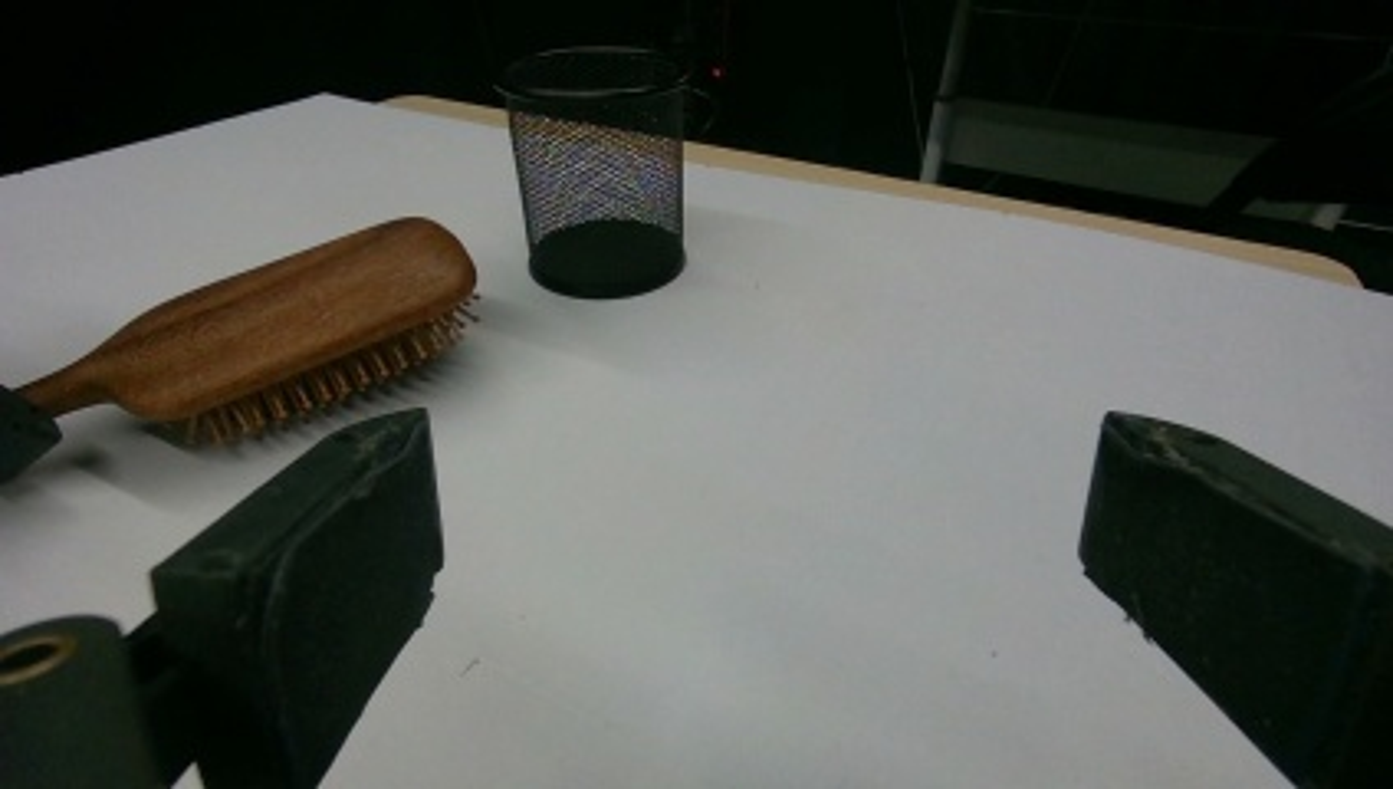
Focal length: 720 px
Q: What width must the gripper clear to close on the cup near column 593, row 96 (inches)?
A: Approx. 3.0 in.
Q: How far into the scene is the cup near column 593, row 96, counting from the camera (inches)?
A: Approx. 11.5 in.
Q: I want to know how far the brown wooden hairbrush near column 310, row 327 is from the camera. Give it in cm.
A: Approx. 26.0 cm.
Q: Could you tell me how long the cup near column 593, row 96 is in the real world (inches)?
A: Approx. 5.1 in.
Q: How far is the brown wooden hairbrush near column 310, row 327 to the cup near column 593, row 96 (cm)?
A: Approx. 14.2 cm.
